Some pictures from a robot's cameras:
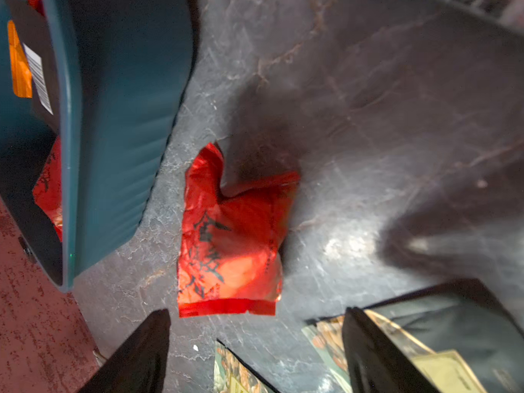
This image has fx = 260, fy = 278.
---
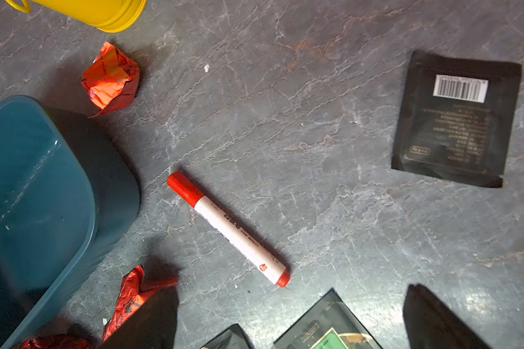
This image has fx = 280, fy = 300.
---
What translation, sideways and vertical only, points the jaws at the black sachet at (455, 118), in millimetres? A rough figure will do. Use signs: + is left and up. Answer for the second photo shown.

(-129, 10)

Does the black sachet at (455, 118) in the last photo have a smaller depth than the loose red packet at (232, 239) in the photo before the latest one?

nope

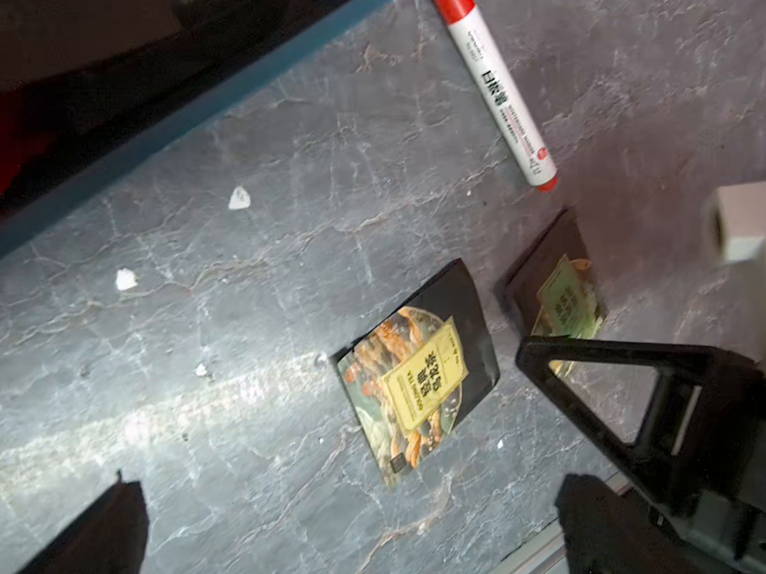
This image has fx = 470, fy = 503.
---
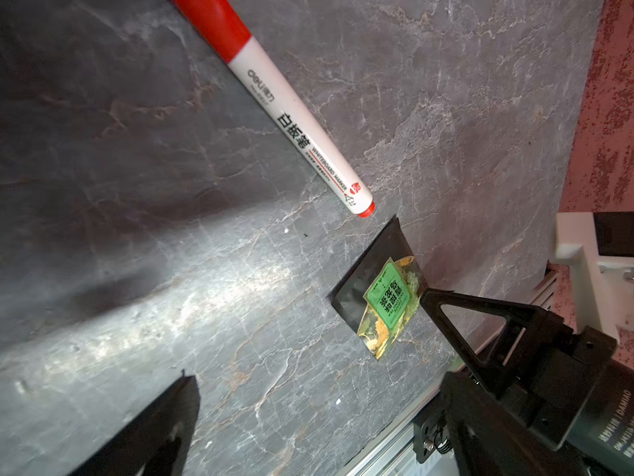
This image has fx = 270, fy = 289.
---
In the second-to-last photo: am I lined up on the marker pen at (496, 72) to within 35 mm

nope

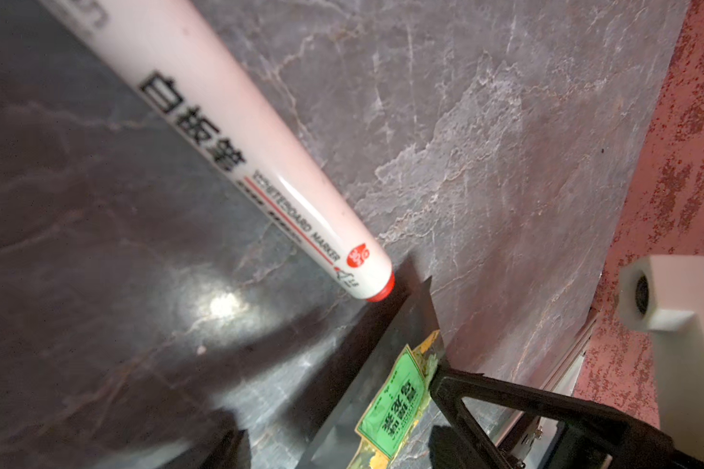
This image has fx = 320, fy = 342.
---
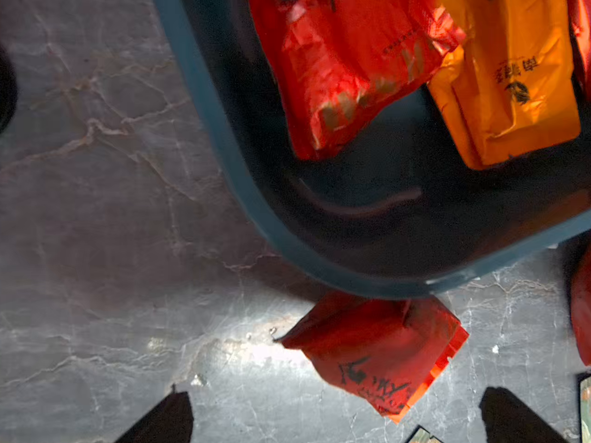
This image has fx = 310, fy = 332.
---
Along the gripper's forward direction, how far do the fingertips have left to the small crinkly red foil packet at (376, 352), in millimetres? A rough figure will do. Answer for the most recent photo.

13

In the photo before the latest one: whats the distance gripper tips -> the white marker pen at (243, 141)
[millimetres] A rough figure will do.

82

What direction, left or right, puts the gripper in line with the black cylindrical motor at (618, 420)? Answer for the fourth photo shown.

right

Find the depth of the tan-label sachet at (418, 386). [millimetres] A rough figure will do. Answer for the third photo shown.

240

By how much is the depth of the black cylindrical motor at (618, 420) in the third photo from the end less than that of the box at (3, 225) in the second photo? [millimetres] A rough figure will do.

207

